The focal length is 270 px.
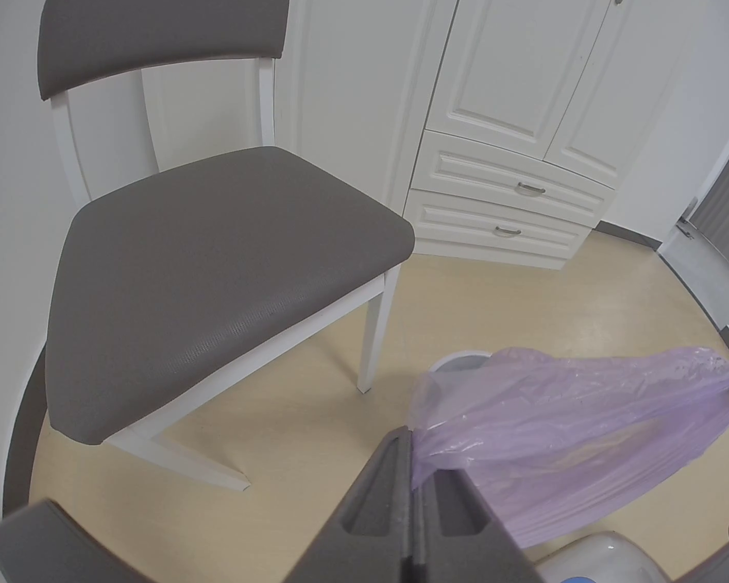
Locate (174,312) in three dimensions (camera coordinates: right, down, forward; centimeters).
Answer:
(-14.6, 1.5, 18.6)

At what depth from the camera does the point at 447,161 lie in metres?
0.703

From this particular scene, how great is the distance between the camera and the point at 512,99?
1.810ft

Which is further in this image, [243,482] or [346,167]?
[346,167]

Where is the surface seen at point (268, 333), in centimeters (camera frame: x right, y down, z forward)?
(-7.5, 3.2, 20.4)

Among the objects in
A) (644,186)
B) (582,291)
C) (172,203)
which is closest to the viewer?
(172,203)

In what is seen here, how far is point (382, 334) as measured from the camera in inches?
17.64

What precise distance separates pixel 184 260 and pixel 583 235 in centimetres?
125.4

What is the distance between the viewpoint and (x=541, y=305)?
854mm

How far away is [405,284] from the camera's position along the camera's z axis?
0.866 meters

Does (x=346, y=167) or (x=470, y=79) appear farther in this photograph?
(x=346, y=167)

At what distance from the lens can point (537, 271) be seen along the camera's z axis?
1.002m

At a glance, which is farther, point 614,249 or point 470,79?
point 614,249

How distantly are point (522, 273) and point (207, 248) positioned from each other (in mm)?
1085

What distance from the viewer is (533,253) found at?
3.123ft

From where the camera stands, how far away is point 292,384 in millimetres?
598

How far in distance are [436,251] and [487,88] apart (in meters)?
0.575

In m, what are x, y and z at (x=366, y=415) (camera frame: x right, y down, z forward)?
(-0.002, 0.276, 0.562)

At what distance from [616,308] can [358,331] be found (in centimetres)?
119.0

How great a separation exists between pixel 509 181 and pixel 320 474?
0.936 metres

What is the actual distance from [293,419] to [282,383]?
91 millimetres

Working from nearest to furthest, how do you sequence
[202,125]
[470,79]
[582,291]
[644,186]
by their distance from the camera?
[470,79] < [202,125] < [582,291] < [644,186]

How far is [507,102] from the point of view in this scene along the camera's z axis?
22.10 inches
